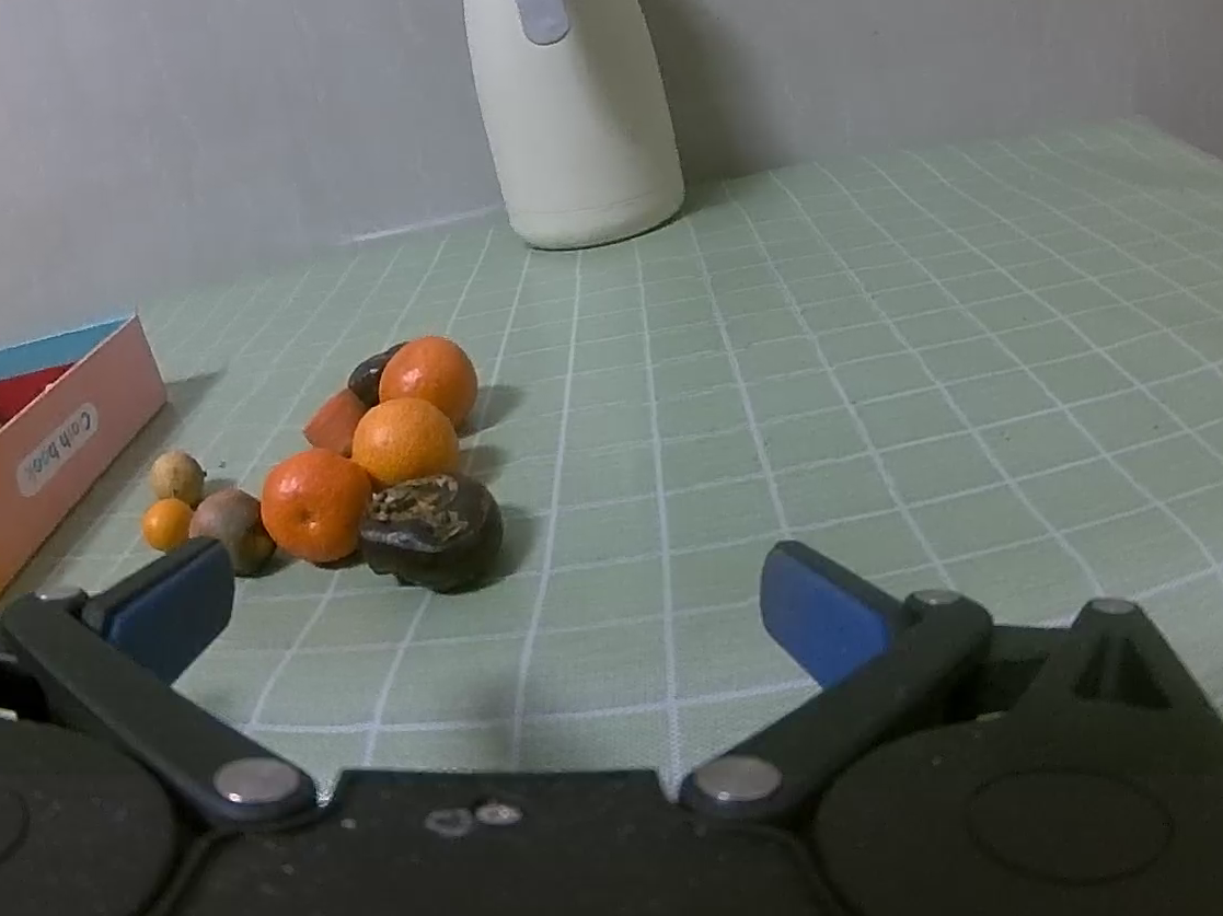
- If both were moved onto an empty tray, which would take up more of its surface, the white thermos jug or the dark wrinkled fruit located at (431, 531)?
A) the white thermos jug
B) the dark wrinkled fruit
- A
- Putting the white thermos jug into the spot the orange located at (315, 497) currently occupies means moving it which way in the image, right or left?
A) right
B) left
- B
- Would placing the dark wrinkled fruit located at (431, 531) require more free space than placing the white thermos jug?
A) yes
B) no
- B
- If the white thermos jug were mistakenly moved to exactly where the orange located at (315, 497) is, would it shift to the left or right?
A) right
B) left
- B
- If the orange located at (315, 497) is ranked as less distant from the camera than the white thermos jug, is that ranking wrong or correct?
A) wrong
B) correct
- B
- Sorting objects by depth in ascending order, with depth measured from the camera, which comes first, the dark wrinkled fruit located at (431, 531) or the white thermos jug?
A) the dark wrinkled fruit
B) the white thermos jug
- A
